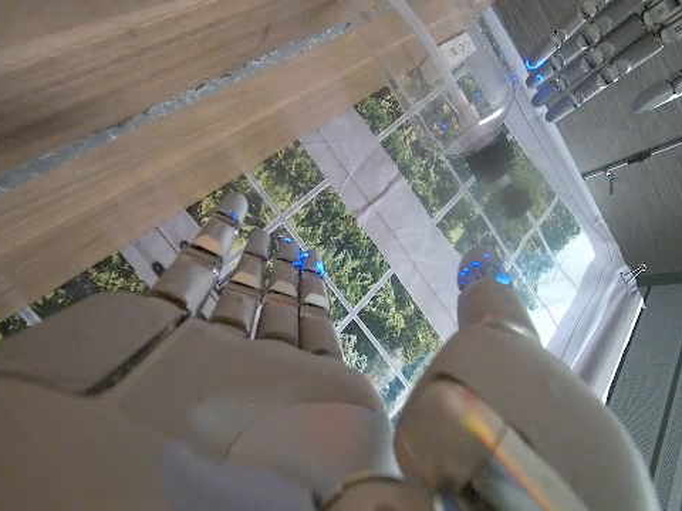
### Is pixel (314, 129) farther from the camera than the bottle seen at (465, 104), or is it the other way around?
Out of pixel (314, 129) and the bottle seen at (465, 104), the one further from the camera is pixel (314, 129).

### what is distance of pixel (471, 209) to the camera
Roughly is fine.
From the viewpoint of this photo, pixel (471, 209) is 0.74m away.

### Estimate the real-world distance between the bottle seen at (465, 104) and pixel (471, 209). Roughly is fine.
The distance from the bottle seen at (465, 104) to pixel (471, 209) is 0.56m.

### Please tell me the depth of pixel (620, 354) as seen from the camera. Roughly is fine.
Relative to the camera, pixel (620, 354) sits at a depth of 0.85m.

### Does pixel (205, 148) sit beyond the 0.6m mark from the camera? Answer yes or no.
no

